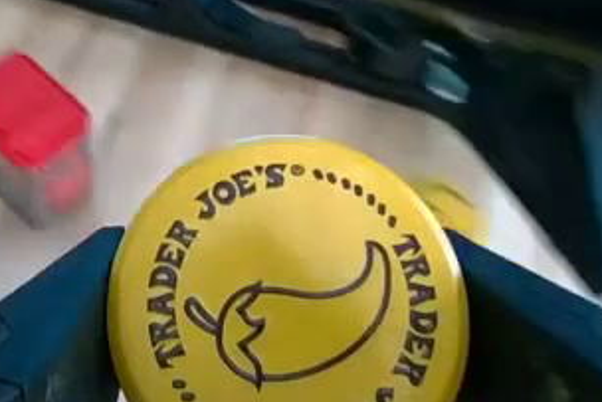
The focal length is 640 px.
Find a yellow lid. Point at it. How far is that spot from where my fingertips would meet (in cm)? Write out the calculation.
Where the fingertips would meet: pixel (275, 254), depth ≈ 10.9 cm
Yellow lid: pixel (290, 303), depth ≈ 7.8 cm
Ahead = object depth − fingertip depth = 7.8 − 10.9 = -3.1 cm
Right of the fingertips ≈ -0.1 cm
Down from the fingertips ≈ 0.1 cm
Total distance = √(ahead² + right² + down²) = √((-3.1)² + (-0.1)² + 0.1²) = 3.1 cm
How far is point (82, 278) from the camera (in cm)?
8.3
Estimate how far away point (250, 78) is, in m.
0.468
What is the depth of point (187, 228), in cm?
8.2
